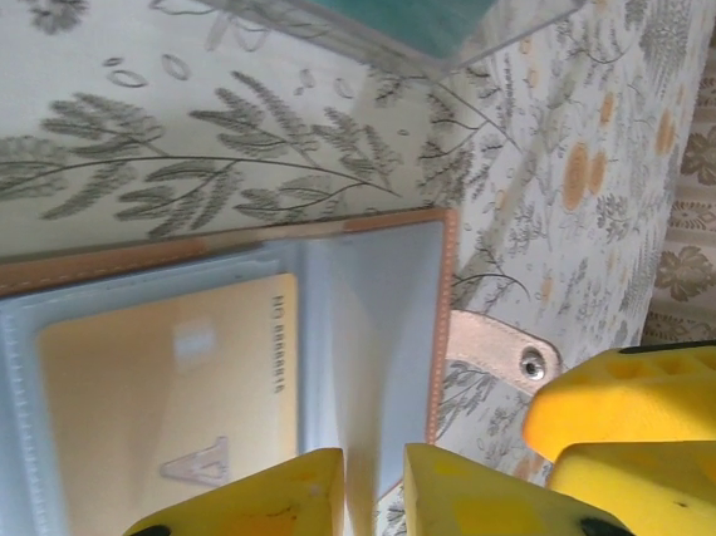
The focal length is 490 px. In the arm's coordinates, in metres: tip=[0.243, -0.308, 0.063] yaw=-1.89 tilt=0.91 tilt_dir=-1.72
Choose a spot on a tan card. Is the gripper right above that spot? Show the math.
Tan card: pixel (173, 393)
Going straight down, the gripper lands at: (252, 407)
Offset right in the picture ~ -0.018 m
Offset up in the picture ~ 0.012 m
Picture right, in the arm's axes = (cos(yaw), sin(yaw)) = (cos(-1.89), sin(-1.89)) = (-0.314, -0.949)
Picture up, in the arm's axes = (-sin(yaw), cos(yaw)) = (0.949, -0.314)
Move = offset right * picture right + offset up * picture up = -0.018 * (-0.314, -0.949) + 0.012 * (0.949, -0.314) = (0.017, 0.013) m
Goal = tip + move = (0.243, -0.308) + (0.017, 0.013) = (0.260, -0.295) m
Length of the move = sqrt(0.017**2 + 0.013**2) = 0.021 m
Lined up (within 0.02 m)? 0.021 >= 0.02, so no
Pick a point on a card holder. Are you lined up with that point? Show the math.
Card holder: pixel (371, 286)
Going straight down, the gripper lands at: (252, 407)
Offset right in the picture ~ 0.049 m
Offset up in the picture ~ 0.017 m
Picture right, in the arm's axes = (cos(yaw), sin(yaw)) = (cos(-1.89), sin(-1.89)) = (-0.314, -0.949)
Picture up, in the arm's axes = (-sin(yaw), cos(yaw)) = (0.949, -0.314)
Move = offset right * picture right + offset up * picture up = 0.049 * (-0.314, -0.949) + 0.017 * (0.949, -0.314) = (0.001, -0.052) m
Goal = tip + move = (0.243, -0.308) + (0.001, -0.052) = (0.244, -0.360) m
Length of the move = sqrt(0.001**2 + (-0.052)**2) = 0.052 m
Lined up (within 0.02 m)? 0.052 >= 0.02, so no
